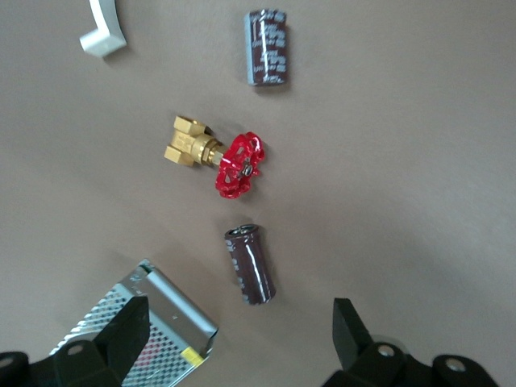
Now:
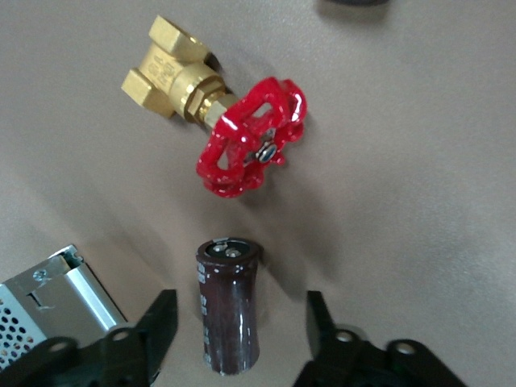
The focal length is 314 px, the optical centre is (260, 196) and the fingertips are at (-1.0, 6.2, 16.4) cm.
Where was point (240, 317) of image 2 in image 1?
[257, 266]
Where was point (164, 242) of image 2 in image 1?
[202, 240]
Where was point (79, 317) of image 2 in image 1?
[161, 299]
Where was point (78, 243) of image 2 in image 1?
[149, 256]
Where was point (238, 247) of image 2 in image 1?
[246, 228]
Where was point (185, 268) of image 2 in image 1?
[219, 253]
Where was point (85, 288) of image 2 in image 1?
[159, 282]
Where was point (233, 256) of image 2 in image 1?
[245, 232]
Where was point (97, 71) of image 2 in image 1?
[145, 151]
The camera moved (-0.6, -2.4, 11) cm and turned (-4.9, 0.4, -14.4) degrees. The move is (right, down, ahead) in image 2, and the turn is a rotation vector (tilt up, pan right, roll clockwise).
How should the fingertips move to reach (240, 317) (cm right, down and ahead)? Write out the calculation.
Same point in image 1: (257, 266)
Lens distortion: small
With the camera's turn undone = (257, 266) rotated by (4.9, -0.4, 14.4) degrees = (241, 235)
Shift in y = 235 − 317 = -82 px
Pixels from centre = 235 − 196 = 39 px
Depth = (focal length × move down − pixels from centre × move ahead) / shift = (314 × (-2.4) − 39 × 11) / (-82) = (-753.6 − 429) / (-82) = -1182.6 / (-82) = 14.4 cm
Right of the camera = (x − centre x) × depth / focal length = (240 − 260) × 14.4 / 314 = -0.9 cm
Down from the camera = (y − centre y) × depth / focal length = (317 − 196) × 14.4 / 314 = 5.5 cm
Offset = (right, down, depth) − fingertips = (-0.9, 5.5, 14.4) − (-1.0, 6.2, 16.4) = (0.1, -0.7, -2.0) cm
Between the fingers? yes
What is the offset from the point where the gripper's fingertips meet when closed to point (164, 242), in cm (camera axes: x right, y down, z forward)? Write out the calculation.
Same point in image 1: (202, 240)
Lens distortion: small
With the camera's turn undone = (202, 240) rotated by (4.9, -0.4, 14.4) degrees = (194, 197)
Shift in y = 197 − 242 = -45 px
Pixels from centre = 197 − 196 = 1 px
Depth = (focal length × move down − pixels from centre × move ahead) / shift = (314 × (-2.4) − 1 × 11) / (-45) = (-753.6 − 11) / (-45) = -764.6 / (-45) = 17.0 cm
Right of the camera = (x − centre x) × depth / focal length = (164 − 260) × 17.0 / 314 = -5.2 cm
Down from the camera = (y − centre y) × depth / focal length = (242 − 196) × 17.0 / 314 = 2.5 cm
Offset = (right, down, depth) − fingertips = (-5.2, 2.5, 17.0) − (-1.0, 6.2, 16.4) = (-4.2, -3.7, 0.6) cm
Between the fingers? no
